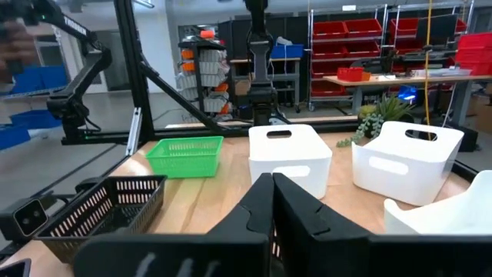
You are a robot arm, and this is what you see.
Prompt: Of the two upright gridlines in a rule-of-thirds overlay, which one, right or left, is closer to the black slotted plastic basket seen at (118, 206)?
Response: left

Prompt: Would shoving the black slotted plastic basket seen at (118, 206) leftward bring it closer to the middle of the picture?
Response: no

